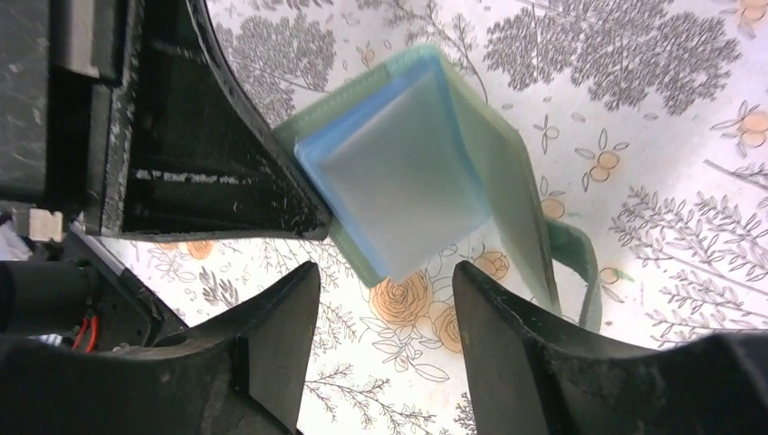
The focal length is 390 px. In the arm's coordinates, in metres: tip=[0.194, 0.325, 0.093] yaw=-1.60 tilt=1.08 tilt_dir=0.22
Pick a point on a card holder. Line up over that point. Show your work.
Card holder: at (494, 136)
Where the gripper would land: (423, 272)
Offset right in the image ~ 0.041 m
Offset up in the image ~ 0.051 m
Image right, in the arm's axes = (cos(yaw), sin(yaw)) = (cos(-1.60), sin(-1.60)) = (-0.029, -1.000)
Image up, in the arm's axes = (-sin(yaw), cos(yaw)) = (1.000, -0.029)
Move = offset right * image right + offset up * image up = 0.041 * (-0.029, -1.000) + 0.051 * (1.000, -0.029) = (0.050, -0.042) m
New position = tip + move = (0.194, 0.325) + (0.050, -0.042) = (0.244, 0.283) m
Distance to move = sqrt(0.050**2 + (-0.042)**2) = 0.065 m
Already lined up (within 0.02 m)? 0.065 >= 0.02, so no
